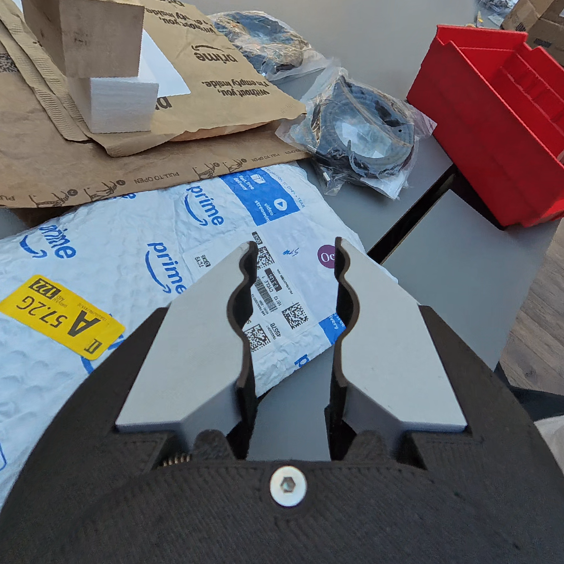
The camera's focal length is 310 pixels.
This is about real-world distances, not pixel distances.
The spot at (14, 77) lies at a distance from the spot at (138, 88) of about 4.2 in.
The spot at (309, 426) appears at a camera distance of 10.0 in.
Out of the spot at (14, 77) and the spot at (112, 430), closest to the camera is the spot at (112, 430).
